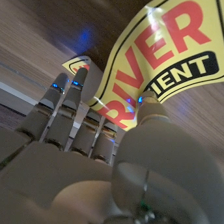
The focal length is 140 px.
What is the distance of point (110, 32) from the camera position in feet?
0.444

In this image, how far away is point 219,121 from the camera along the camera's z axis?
21.5 cm

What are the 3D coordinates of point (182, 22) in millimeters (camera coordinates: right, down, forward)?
(46, -55, 104)

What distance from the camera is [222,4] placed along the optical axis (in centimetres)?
9.4

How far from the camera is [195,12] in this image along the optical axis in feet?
0.327

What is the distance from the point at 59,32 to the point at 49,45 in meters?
0.032

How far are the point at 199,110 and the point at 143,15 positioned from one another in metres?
0.152

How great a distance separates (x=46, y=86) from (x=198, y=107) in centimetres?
27.9

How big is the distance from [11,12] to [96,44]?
0.099 meters

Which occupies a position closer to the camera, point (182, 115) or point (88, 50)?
point (88, 50)

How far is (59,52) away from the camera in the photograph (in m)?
0.184

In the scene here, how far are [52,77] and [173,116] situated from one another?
21.7 centimetres

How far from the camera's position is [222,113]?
0.644 ft

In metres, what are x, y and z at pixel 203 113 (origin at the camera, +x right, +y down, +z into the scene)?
(0.121, 0.002, 0.209)

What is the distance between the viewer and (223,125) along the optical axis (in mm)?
223

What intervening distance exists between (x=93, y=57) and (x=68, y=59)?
0.040m

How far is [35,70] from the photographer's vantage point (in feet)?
0.828

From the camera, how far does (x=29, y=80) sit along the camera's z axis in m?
0.309

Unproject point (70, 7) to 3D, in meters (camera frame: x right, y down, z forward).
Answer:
(-0.037, -0.084, 0.124)
